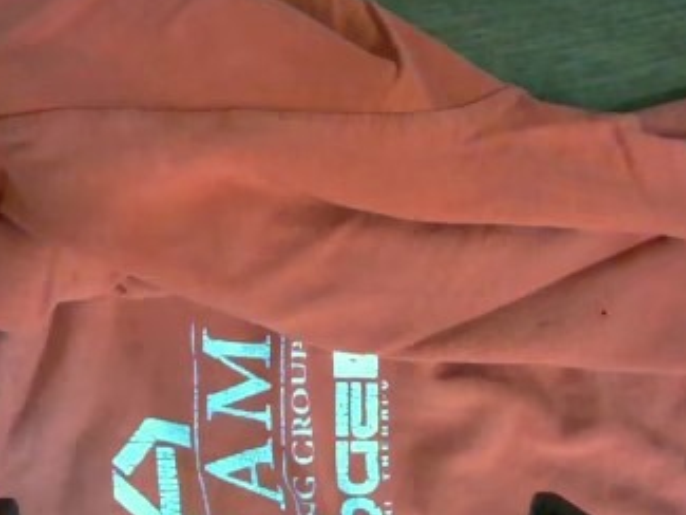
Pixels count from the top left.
Prompt: Checking: how far is the spot at x=199, y=387 from my camera right now, in centimeters? Answer in JSON.
Response: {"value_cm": 21.2}

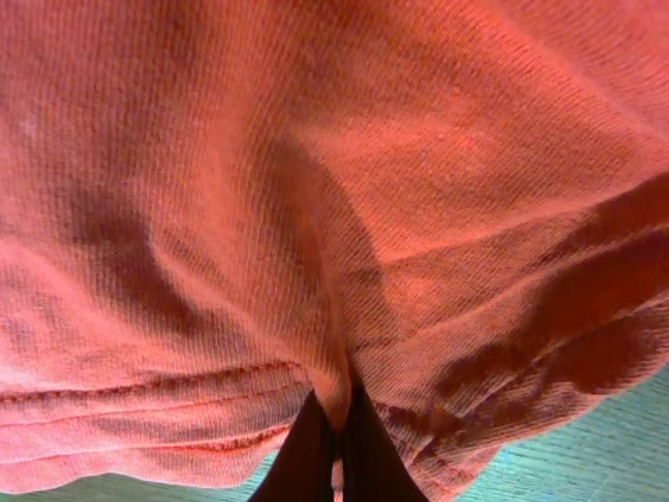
Prompt: Checking: how far is the spot at x=378, y=38 from my camera right now, in centimeters? Answer in JSON.
Response: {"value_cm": 6.5}

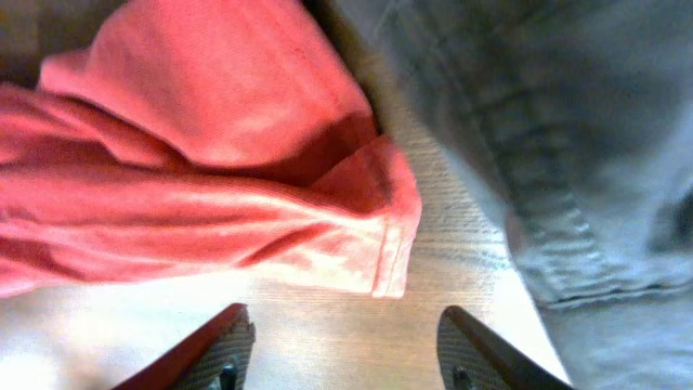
Prompt: Checking: how far is the spot at x=348, y=179 from my camera right now, in centimeters? Answer in JSON.
Response: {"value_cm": 13.7}

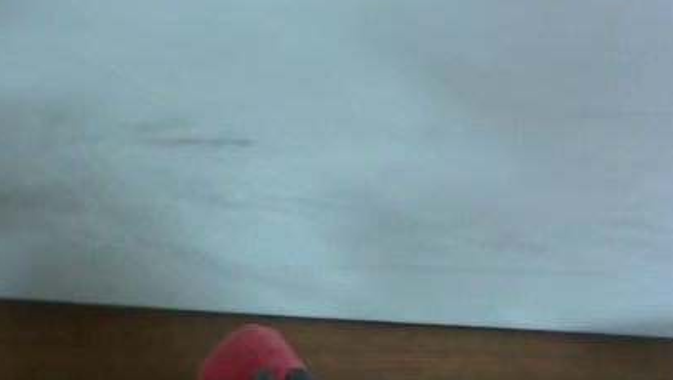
Prompt: Checking: how far is the spot at x=517, y=299 from my camera right now, in centimeters? Answer in JSON.
Response: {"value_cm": 31.2}

